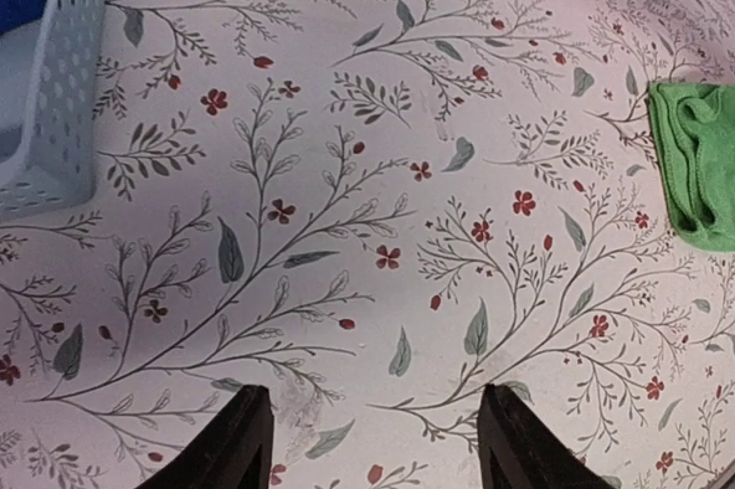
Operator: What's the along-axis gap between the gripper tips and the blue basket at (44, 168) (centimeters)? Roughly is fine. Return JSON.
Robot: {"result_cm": 7}
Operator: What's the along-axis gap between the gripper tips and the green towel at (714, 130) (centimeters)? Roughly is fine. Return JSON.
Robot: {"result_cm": 21}
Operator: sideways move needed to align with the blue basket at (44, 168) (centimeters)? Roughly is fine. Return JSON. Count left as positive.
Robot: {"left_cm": 14}
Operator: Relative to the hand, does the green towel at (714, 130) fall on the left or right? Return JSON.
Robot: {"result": "right"}
